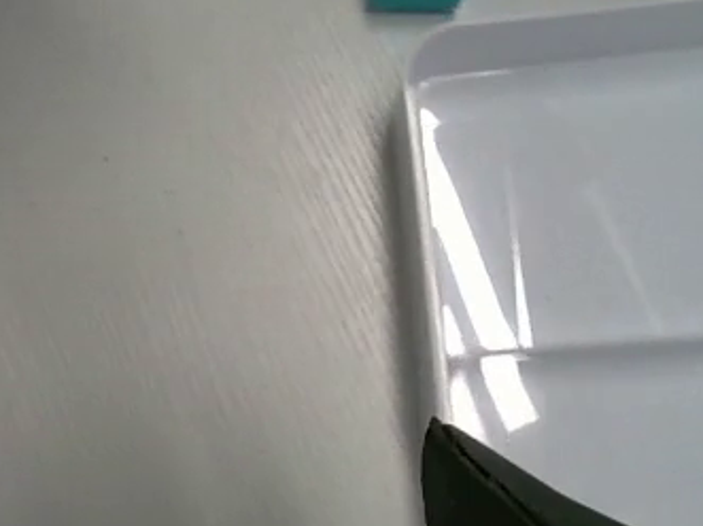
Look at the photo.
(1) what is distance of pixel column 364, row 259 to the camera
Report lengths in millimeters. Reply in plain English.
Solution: The camera is separated from pixel column 364, row 259 by 307 millimeters.
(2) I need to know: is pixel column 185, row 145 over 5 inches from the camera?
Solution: yes
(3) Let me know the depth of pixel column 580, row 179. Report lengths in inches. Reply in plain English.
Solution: The depth of pixel column 580, row 179 is 12.3 inches.
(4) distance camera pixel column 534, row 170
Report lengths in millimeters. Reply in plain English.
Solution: Pixel column 534, row 170 is at a depth of 312 millimeters.
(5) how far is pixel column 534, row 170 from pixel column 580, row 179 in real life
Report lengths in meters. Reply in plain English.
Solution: The distance from pixel column 580, row 179 to pixel column 534, row 170 is 0.017 meters.
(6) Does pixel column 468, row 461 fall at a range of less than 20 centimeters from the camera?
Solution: yes
